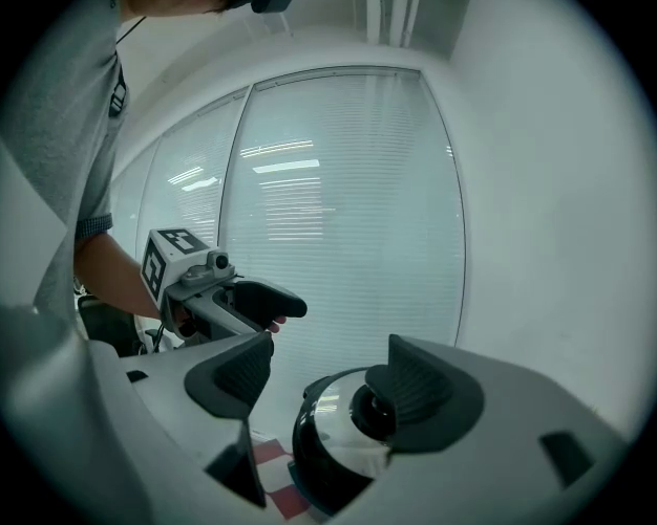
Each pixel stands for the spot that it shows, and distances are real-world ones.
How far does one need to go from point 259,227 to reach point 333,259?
34.2 centimetres

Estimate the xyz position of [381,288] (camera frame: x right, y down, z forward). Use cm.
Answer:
(19.6, 9.7, 57.1)

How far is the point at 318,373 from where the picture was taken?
0.604m

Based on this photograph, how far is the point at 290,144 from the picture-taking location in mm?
621

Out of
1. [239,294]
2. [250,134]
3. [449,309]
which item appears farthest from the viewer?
[250,134]

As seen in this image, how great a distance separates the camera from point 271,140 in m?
0.635

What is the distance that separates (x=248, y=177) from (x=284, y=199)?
0.795 ft

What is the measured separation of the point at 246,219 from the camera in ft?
2.130

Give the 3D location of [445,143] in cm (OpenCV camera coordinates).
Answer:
(53.0, -53.5, 52.0)

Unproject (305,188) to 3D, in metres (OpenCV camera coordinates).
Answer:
(-0.091, -0.304, 0.610)

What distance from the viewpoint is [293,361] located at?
61.9cm

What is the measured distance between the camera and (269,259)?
0.633 meters

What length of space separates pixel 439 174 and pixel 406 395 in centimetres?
76.1

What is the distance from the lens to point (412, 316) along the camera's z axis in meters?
0.554

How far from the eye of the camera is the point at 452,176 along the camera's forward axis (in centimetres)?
52.1

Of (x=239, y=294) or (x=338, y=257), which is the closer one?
(x=239, y=294)

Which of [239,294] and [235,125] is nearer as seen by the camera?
[239,294]

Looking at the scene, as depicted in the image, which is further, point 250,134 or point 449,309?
point 250,134

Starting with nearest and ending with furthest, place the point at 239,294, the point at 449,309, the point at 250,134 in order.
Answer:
the point at 239,294 < the point at 449,309 < the point at 250,134

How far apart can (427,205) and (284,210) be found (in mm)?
569

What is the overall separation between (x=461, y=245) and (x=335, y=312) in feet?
1.849

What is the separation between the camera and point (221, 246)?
66.8 cm

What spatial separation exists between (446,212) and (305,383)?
0.932 metres
